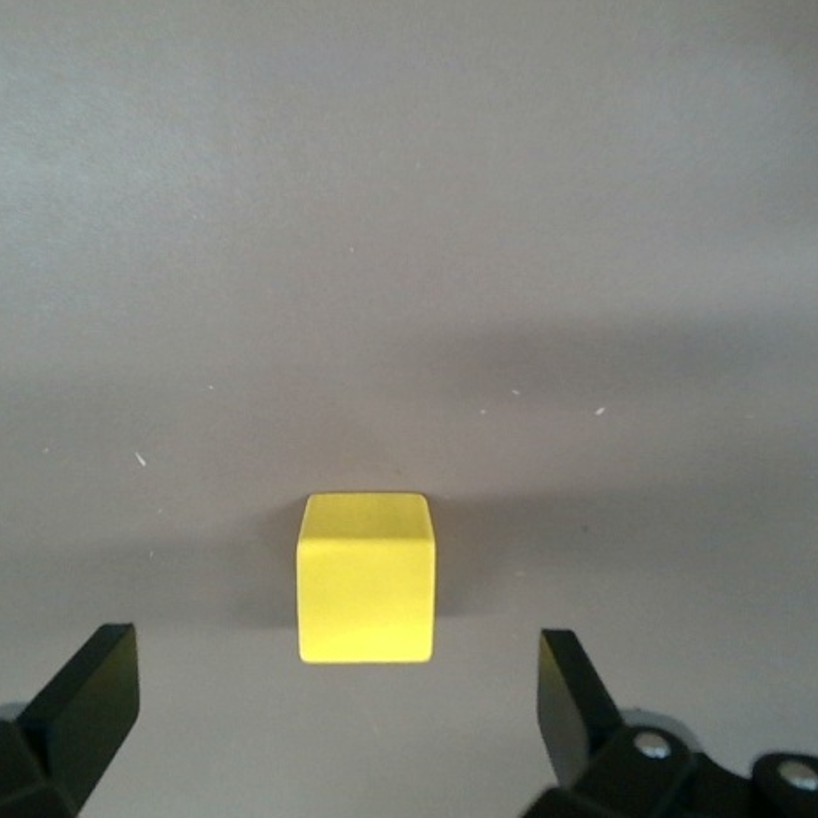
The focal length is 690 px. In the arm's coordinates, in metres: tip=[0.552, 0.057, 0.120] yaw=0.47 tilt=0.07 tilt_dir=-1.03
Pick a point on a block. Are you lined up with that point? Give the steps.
Block: at (366, 578)
Where the gripper would land: (359, 482)
Gap right in the picture: about 0.004 m
Gap up in the picture: about -0.022 m
Picture right, in the arm's axes = (cos(yaw), sin(yaw)) = (cos(0.47), sin(0.47)) = (0.892, 0.453)
Picture up, in the arm's axes = (-sin(yaw), cos(yaw)) = (-0.453, 0.892)
Move = gap right * picture right + gap up * picture up = 0.004 * (0.892, 0.453) + (-0.022) * (-0.453, 0.892) = (0.014, -0.018) m
Goal = tip + move = (0.552, 0.057) + (0.014, -0.018) = (0.566, 0.039) m
Distance to move = sqrt(0.014^2 + (-0.018)^2) = 0.023 m
Lined up (within 0.02 m)? 0.023 >= 0.02, so no
